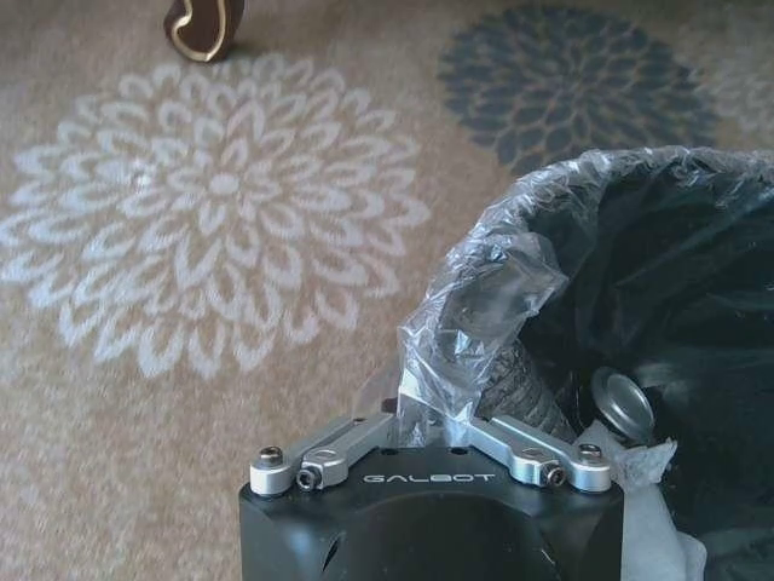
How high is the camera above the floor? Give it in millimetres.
approx. 429mm

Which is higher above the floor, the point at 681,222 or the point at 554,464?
the point at 554,464

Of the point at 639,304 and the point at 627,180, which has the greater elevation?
the point at 627,180

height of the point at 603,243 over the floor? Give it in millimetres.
approx. 260mm

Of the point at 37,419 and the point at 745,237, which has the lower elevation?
the point at 37,419

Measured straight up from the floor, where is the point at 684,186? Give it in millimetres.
approx. 283mm

